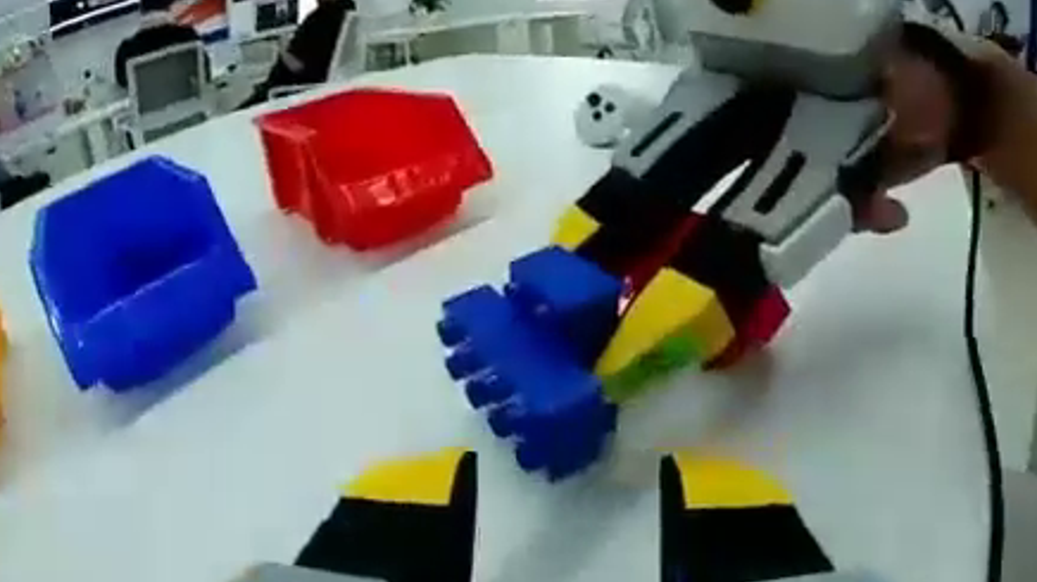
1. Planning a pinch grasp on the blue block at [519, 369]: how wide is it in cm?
Roughly 2.9 centimeters.
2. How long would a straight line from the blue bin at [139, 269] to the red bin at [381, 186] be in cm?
Roughly 19.8 centimeters.
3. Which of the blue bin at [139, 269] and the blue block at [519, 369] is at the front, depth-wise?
The blue block.
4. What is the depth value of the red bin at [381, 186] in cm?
Roughly 28.9 centimeters.
